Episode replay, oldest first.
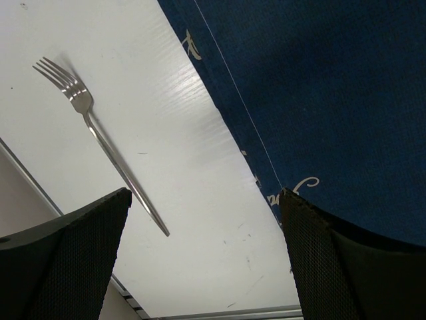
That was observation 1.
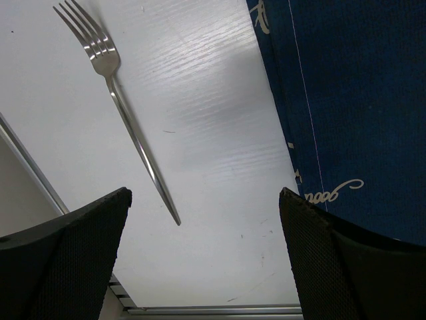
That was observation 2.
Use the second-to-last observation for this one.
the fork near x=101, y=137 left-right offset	4.5 inches left
